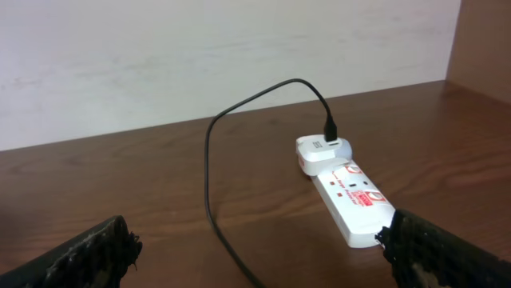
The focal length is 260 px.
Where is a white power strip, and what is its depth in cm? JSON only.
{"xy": [361, 209], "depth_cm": 28.9}
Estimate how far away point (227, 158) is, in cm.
45.7
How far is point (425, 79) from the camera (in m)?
0.639
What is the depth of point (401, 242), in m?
0.086
